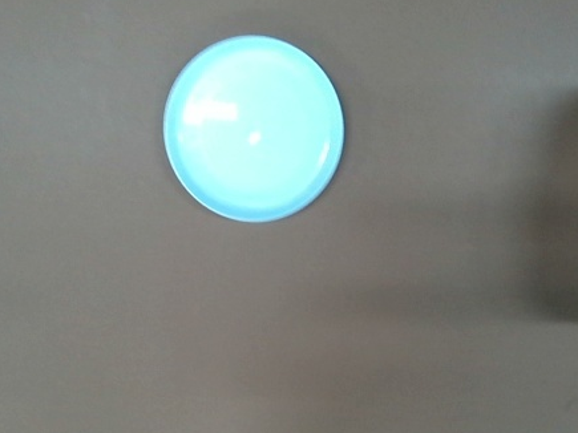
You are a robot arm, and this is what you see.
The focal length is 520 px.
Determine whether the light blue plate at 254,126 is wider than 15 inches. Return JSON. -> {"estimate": false}
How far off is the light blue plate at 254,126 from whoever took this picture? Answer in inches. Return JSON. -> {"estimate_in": 21.3}
